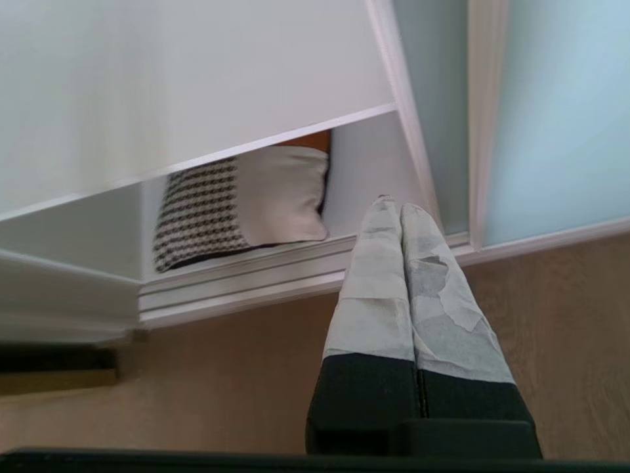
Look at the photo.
the spot at pixel (615, 420)/the spot at pixel (270, 54) farther from lens: spot at pixel (615, 420)
the spot at pixel (315, 320) depth estimate (mm): 1042
estimated depth of the spot at pixel (262, 423) (mm): 1016
measured distance the spot at pixel (315, 320) to the spot at pixel (262, 423) (mm): 270
